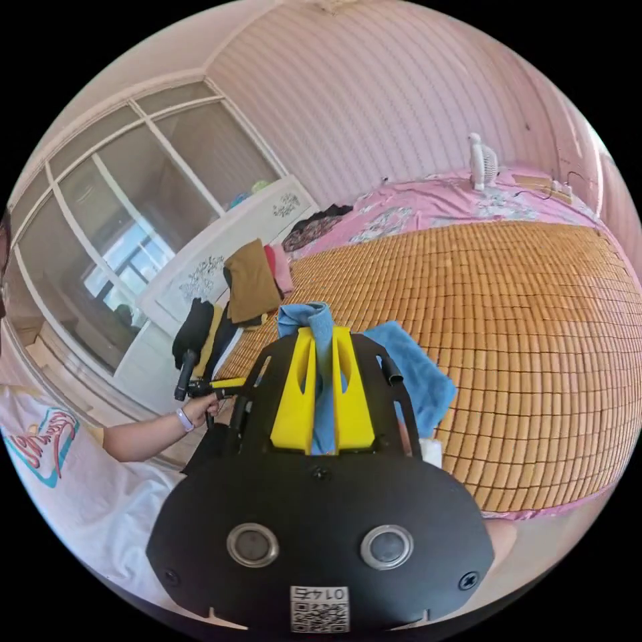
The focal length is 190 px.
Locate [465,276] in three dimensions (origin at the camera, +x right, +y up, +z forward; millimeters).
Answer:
(376, 134, 404)

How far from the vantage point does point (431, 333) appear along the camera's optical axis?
37.4 centimetres

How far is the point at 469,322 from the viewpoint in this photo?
33.2cm

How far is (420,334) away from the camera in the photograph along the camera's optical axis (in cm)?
38.6

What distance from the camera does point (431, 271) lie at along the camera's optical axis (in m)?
0.483

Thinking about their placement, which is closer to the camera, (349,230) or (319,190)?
(349,230)

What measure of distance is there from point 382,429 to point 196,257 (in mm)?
1399

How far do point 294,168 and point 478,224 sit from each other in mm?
1810

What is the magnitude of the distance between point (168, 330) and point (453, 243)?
1.527 meters

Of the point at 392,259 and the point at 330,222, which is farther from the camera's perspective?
the point at 330,222

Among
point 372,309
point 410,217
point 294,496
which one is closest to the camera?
point 294,496

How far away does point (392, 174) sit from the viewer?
1280 mm

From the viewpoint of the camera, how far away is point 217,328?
733 mm

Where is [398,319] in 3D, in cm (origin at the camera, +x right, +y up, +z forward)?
(18.7, 1.9, 44.3)

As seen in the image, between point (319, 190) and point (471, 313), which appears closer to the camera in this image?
point (471, 313)

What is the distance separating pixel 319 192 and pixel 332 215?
674 millimetres

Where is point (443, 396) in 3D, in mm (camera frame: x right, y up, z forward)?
(190, -109, 252)

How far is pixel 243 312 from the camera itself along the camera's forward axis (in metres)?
0.732

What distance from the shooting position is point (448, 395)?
0.832 feet

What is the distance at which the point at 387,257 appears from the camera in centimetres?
64.1

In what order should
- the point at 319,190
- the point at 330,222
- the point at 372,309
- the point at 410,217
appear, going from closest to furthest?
the point at 372,309
the point at 410,217
the point at 330,222
the point at 319,190

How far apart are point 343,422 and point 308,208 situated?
2.050 meters

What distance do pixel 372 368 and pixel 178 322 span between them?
1332 mm
